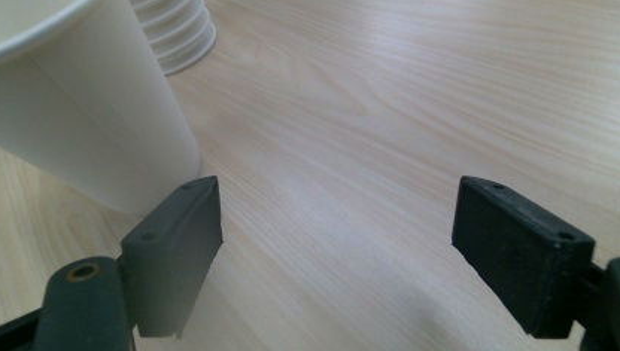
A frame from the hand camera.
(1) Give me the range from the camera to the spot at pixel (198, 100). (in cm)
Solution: Maybe 23.8cm.
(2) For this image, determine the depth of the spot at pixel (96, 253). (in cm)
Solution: 17.4cm or so.
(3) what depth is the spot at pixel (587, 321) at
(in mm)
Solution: The depth is 65mm.
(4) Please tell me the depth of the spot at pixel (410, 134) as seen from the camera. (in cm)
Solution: Approximately 18.8cm.
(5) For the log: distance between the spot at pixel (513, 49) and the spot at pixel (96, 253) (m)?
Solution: They're about 0.286m apart.
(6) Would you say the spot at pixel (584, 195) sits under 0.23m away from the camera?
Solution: Yes.
